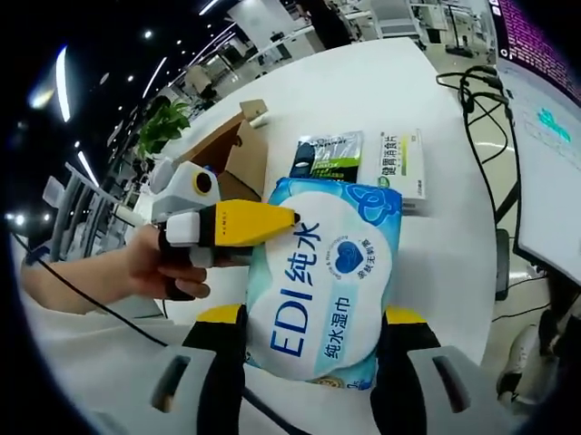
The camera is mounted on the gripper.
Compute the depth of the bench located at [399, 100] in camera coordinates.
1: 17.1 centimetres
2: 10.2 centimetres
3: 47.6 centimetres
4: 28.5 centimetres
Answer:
4
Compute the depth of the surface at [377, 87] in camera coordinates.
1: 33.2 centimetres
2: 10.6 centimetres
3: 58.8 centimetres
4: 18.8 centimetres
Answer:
1
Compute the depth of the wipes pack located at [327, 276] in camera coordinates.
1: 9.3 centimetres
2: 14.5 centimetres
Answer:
1
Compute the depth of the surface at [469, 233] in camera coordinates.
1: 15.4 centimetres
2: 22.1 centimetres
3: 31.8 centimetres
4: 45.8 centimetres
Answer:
1
